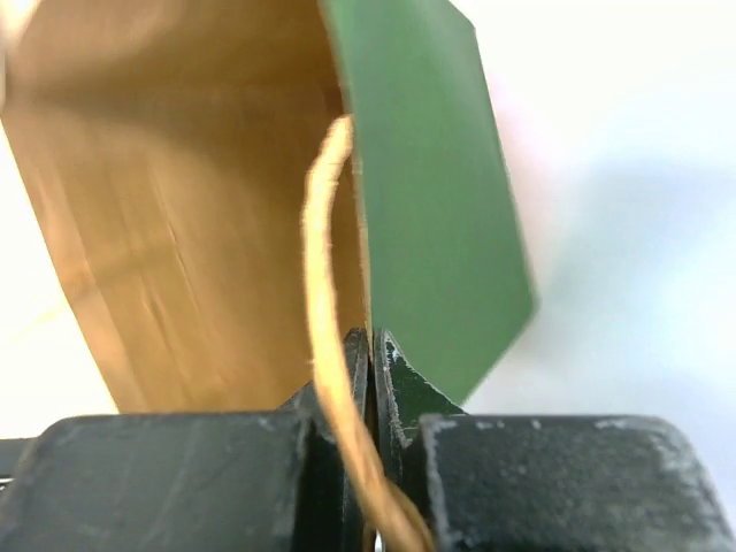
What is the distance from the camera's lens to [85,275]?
20.9 cm

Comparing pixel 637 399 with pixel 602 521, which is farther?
pixel 637 399

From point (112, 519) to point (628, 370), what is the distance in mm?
296

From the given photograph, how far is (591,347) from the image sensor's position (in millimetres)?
296

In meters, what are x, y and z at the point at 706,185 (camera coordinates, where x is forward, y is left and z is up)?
(0.230, -0.170, 0.050)

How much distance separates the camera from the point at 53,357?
42.3 cm

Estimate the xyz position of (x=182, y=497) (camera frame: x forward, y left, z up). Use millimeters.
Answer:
(30, 13, -14)

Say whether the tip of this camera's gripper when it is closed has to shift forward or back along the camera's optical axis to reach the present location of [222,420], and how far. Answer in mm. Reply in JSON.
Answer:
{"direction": "back", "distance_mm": 116}

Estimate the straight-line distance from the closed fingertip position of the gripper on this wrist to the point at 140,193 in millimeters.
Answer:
159

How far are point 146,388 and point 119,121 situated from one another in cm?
13.5

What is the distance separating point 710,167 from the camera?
22.9 cm

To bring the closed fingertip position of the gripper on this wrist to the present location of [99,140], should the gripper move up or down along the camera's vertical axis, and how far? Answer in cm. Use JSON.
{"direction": "up", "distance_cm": 8.9}

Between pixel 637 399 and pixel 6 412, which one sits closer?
pixel 637 399

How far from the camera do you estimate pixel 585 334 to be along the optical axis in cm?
30.2

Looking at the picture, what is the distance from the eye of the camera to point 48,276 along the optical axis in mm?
428

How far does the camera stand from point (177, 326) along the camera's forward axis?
23.2 cm

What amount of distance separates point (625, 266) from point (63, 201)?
30.7cm

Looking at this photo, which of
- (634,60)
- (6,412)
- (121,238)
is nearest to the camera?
(121,238)

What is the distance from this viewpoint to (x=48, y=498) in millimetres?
30

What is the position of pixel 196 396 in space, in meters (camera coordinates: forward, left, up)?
(0.230, 0.092, -0.058)

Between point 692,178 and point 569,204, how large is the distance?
8.8 centimetres

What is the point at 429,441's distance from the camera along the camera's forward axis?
33mm

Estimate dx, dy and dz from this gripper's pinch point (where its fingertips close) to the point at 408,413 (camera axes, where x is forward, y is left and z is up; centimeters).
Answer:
(-7.0, -0.7, -0.5)

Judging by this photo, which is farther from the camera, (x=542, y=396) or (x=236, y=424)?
(x=542, y=396)

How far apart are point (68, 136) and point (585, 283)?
0.311 m

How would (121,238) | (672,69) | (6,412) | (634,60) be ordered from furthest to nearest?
1. (6,412)
2. (634,60)
3. (672,69)
4. (121,238)

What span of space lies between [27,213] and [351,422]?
49.1 centimetres
